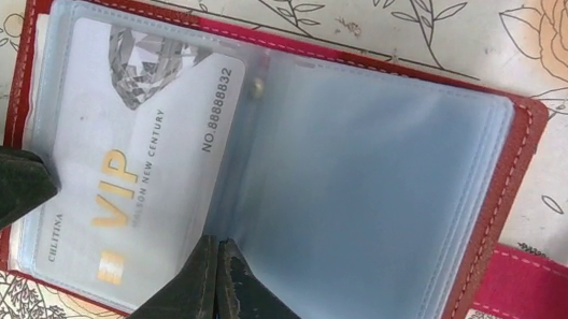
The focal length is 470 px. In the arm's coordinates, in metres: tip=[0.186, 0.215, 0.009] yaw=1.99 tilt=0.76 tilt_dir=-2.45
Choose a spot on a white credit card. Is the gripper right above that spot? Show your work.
White credit card: at (131, 176)
Where the gripper would land: (222, 244)
Gap right in the picture: about -0.027 m
Gap up in the picture: about 0.023 m
Picture right, in the arm's axes = (cos(yaw), sin(yaw)) = (cos(1.99), sin(1.99)) = (-0.407, 0.913)
Picture up, in the arm's axes = (-sin(yaw), cos(yaw)) = (-0.913, -0.407)
Move = gap right * picture right + gap up * picture up = -0.027 * (-0.407, 0.913) + 0.023 * (-0.913, -0.407) = (-0.010, -0.034) m
Goal = tip + move = (0.186, 0.215) + (-0.010, -0.034) = (0.176, 0.181) m
Distance to move = sqrt((-0.010)^2 + (-0.034)^2) = 0.035 m
Lined up (within 0.02 m)? 0.035 >= 0.02, so no
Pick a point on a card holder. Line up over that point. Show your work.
Card holder: at (384, 187)
Where the gripper would land: (222, 244)
Gap right in the picture: about 0.049 m
Gap up in the picture: about 0.022 m
Picture right, in the arm's axes = (cos(yaw), sin(yaw)) = (cos(1.99), sin(1.99)) = (-0.407, 0.913)
Picture up, in the arm's axes = (-sin(yaw), cos(yaw)) = (-0.913, -0.407)
Move = gap right * picture right + gap up * picture up = 0.049 * (-0.407, 0.913) + 0.022 * (-0.913, -0.407) = (-0.040, 0.036) m
Goal = tip + move = (0.186, 0.215) + (-0.040, 0.036) = (0.146, 0.251) m
Distance to move = sqrt((-0.040)^2 + 0.036^2) = 0.054 m
Lined up before moving (within 0.02 m)? 0.054 >= 0.02, so no
